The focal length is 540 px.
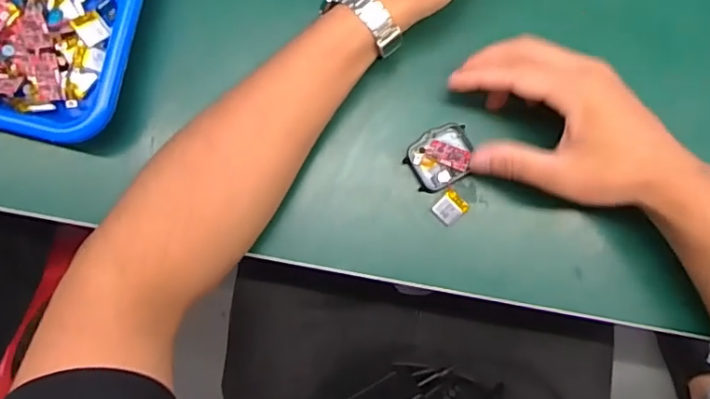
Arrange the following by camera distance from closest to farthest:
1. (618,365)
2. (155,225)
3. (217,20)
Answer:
(155,225) < (217,20) < (618,365)

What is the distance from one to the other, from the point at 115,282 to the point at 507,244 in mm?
254

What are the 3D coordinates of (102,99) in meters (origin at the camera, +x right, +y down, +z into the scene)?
(-0.166, -0.066, 0.356)

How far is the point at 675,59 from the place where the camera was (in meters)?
0.386

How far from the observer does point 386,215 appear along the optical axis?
38.4 cm

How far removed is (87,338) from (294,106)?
0.175 meters

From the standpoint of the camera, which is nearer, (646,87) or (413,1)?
(413,1)

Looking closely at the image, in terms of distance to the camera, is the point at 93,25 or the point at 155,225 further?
the point at 93,25

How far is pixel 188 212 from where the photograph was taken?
0.313 meters

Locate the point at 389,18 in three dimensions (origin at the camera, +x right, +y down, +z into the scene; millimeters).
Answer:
(22, -112, 335)

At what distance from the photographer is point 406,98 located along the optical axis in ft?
1.276

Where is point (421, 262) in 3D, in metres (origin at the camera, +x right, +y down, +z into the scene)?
(0.047, 0.044, 0.379)

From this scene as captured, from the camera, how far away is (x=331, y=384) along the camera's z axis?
569 mm

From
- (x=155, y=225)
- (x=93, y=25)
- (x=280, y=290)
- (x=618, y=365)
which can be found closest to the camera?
(x=155, y=225)

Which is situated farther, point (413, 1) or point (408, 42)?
point (408, 42)

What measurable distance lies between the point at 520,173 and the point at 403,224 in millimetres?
89

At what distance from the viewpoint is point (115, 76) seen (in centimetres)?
36.1

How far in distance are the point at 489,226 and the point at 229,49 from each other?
0.792 ft

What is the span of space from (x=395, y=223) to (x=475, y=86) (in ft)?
0.356

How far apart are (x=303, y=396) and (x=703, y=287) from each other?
375 mm

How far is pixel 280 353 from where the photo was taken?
0.583 m

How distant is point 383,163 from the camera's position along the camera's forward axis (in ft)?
1.269

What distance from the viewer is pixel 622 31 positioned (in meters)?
0.392
